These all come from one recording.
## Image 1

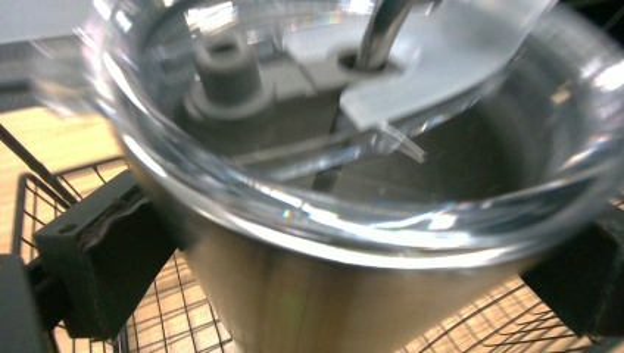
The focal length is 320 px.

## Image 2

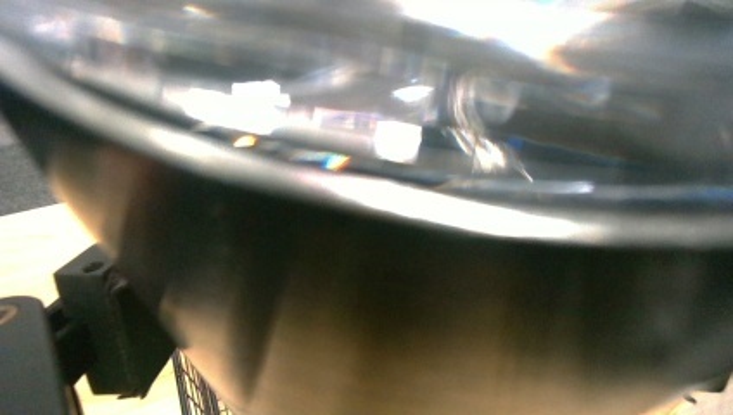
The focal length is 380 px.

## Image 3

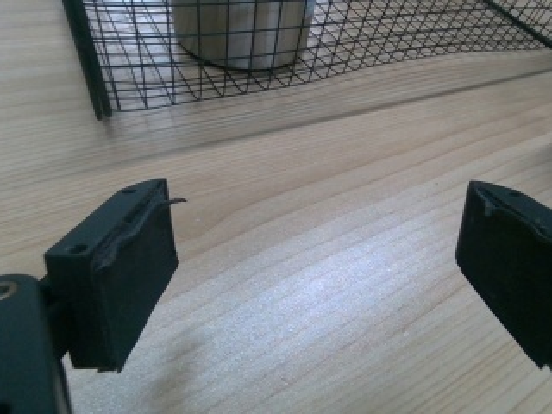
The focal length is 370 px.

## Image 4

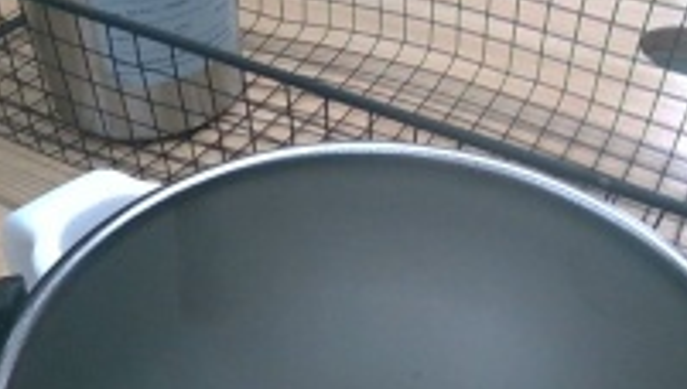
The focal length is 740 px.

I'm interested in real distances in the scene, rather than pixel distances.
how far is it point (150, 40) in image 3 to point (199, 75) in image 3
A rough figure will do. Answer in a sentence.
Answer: The distance from point (150, 40) in image 3 to point (199, 75) in image 3 is 0.04 m.
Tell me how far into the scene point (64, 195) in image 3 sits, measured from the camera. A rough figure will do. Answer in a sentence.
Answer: The distance between the lens and point (64, 195) in image 3 is 0.16 m.
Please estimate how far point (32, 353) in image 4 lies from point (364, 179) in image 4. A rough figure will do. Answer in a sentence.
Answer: Point (32, 353) in image 4 and point (364, 179) in image 4 are 0.05 m apart.
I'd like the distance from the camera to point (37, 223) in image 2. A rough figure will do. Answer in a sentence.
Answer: The distance from the camera to point (37, 223) in image 2 is 0.33 m.
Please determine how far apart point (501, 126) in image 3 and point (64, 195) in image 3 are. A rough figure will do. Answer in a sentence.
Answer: Point (64, 195) in image 3 lies at a distance from point (501, 126) in image 3 of about 0.24 m.
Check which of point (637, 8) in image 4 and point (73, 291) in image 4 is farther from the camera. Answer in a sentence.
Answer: Comparing point (73, 291) in image 4 and point (637, 8) in image 4, the more distant object is point (637, 8) in image 4.
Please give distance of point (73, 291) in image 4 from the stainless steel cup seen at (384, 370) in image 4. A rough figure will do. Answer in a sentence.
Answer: Measured point to point, point (73, 291) in image 4 and the stainless steel cup seen at (384, 370) in image 4 are 0.05 m apart.
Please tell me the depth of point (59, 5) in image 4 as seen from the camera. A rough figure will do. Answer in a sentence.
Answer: The photo places point (59, 5) in image 4 at a depth of 0.23 m.
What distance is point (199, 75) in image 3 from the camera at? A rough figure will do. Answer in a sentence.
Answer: Measured from the camera, point (199, 75) in image 3 is 0.22 m away.
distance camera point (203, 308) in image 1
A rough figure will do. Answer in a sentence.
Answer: Point (203, 308) in image 1 sits 0.18 m from the camera.
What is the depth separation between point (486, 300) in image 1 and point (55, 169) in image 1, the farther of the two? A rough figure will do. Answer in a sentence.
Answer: The depth gap between point (486, 300) in image 1 and the farther point (55, 169) in image 1 is 0.04 m.
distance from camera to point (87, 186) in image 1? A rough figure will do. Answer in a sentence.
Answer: From the lens, point (87, 186) in image 1 is about 0.23 m away.
